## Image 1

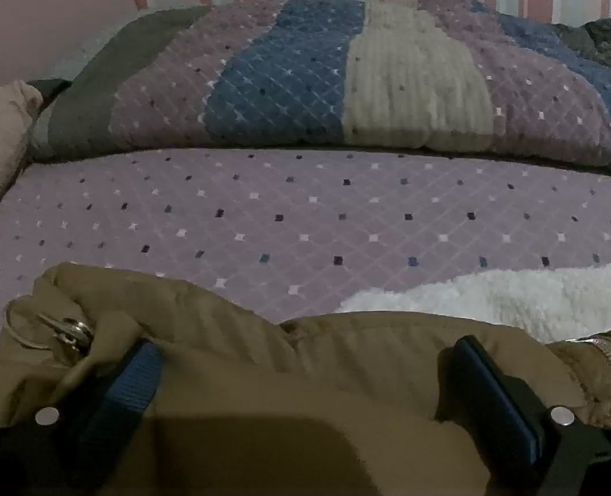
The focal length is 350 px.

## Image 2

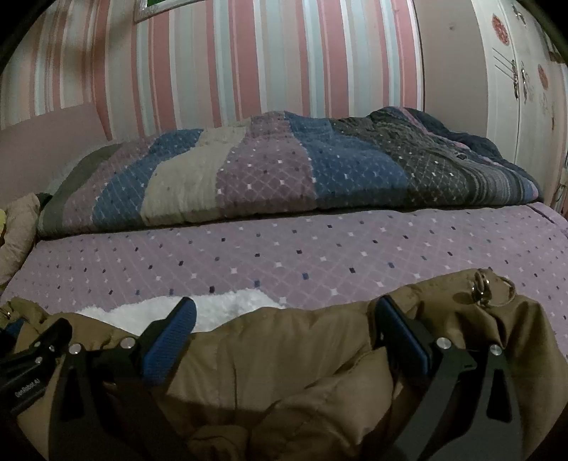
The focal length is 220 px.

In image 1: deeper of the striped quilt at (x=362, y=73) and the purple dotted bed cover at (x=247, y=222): The striped quilt.
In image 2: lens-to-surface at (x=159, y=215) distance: 13.6 inches.
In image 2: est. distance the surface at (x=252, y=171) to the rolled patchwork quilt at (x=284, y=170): 2.1 inches.
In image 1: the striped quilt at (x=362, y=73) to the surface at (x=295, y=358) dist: 13.0 inches.
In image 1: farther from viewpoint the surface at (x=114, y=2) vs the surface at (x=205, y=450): The surface at (x=114, y=2).
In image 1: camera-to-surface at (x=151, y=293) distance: 5.4 inches.
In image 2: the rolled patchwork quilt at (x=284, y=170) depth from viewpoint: 13.7 inches.
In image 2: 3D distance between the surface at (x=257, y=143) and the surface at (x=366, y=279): 16.6 inches.
